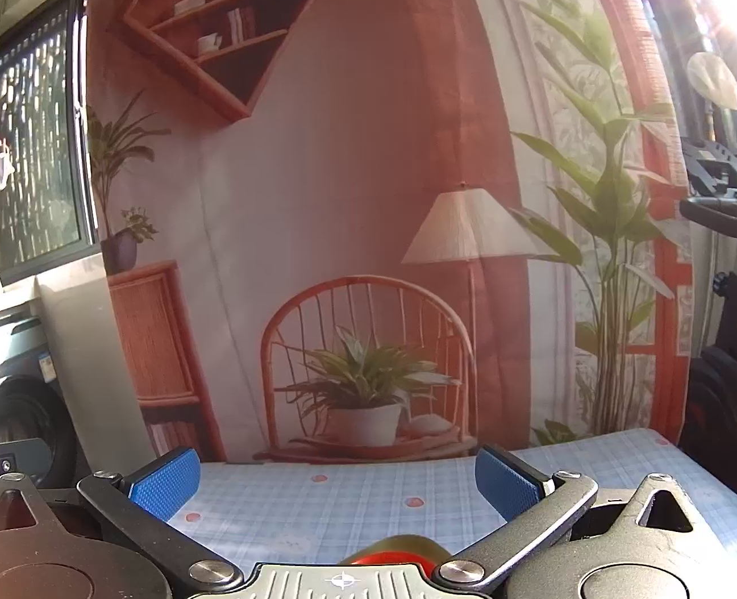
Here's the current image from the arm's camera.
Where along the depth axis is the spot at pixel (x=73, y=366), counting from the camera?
roughly 1.287 metres
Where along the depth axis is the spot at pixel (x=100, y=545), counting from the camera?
roughly 0.050 metres
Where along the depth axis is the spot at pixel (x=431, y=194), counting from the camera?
roughly 0.724 metres
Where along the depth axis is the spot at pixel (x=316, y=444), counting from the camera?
roughly 0.837 metres
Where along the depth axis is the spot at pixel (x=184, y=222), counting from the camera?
roughly 0.772 metres
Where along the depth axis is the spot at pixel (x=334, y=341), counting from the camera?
roughly 0.790 metres
